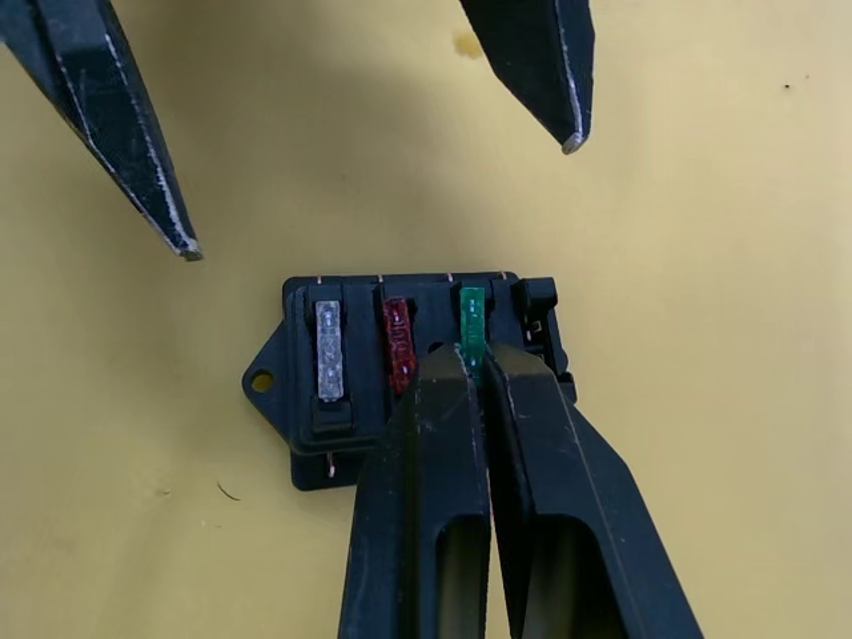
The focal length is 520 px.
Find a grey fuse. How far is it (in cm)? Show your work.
Location: (328, 350)
Endpoints: (328, 301), (330, 401)
Size in pixels = sqrt((330 - 328)**2 + (401 - 301)**2) = 100 px
Real size ~ 2.4 cm
Depth = focal length * real size / size in pixels = 520 * 2.4 / 100 = 12.5 cm
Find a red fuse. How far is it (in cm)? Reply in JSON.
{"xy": [396, 345], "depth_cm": 12.6}
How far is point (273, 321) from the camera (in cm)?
13.3
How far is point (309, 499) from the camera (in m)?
0.124
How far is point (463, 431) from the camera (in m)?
0.068
